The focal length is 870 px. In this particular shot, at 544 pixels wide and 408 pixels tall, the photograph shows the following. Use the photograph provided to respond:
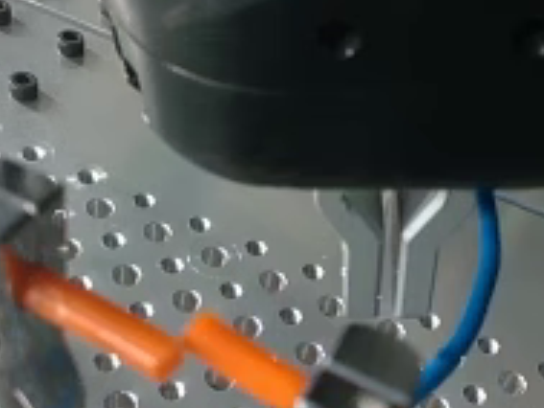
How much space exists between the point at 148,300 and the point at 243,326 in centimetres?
3.0

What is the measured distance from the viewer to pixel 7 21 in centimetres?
33.8

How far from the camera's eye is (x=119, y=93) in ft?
1.06

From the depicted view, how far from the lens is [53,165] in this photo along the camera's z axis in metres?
0.29

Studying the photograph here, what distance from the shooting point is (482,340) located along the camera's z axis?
27.3 centimetres

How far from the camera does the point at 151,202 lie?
0.954ft

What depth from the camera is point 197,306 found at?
0.882 ft

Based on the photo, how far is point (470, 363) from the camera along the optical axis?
266 millimetres

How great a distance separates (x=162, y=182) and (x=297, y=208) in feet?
0.15

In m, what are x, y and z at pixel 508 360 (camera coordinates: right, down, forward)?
(0.074, 0.049, 0.269)

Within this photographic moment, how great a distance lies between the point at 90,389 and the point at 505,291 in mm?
138

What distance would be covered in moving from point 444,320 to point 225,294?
7.0cm

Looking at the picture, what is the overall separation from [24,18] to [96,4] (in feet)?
0.10

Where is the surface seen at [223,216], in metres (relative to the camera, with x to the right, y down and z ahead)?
(-0.016, 0.004, 0.291)

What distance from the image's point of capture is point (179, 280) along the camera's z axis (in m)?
0.27

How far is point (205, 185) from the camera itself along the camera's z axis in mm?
299

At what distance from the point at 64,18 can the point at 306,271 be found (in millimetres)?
145

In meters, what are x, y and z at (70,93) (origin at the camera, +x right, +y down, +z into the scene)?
(-0.072, -0.039, 0.319)
